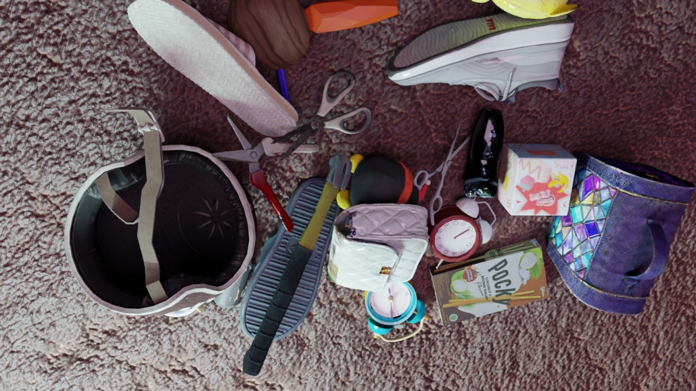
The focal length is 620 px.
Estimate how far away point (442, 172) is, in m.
0.934
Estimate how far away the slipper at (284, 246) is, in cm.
96.0
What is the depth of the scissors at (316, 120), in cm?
88.4
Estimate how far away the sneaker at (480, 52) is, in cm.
88.5
